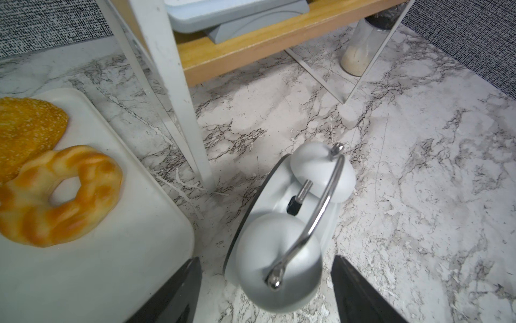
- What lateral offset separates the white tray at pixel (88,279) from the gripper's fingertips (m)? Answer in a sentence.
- The left/right gap between the gripper fingers and the white tray at pixel (88,279) measures 0.165 m to the left.
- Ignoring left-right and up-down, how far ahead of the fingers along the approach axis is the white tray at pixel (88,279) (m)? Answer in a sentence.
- Counting only the direction the gripper points, the white tray at pixel (88,279) is ahead of the jaw tips by 0.043 m.
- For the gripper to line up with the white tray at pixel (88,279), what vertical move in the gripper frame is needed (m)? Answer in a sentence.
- The up/down offset of the white tray at pixel (88,279) from the tool axis, in the end effector's frame, is 0.079 m down.
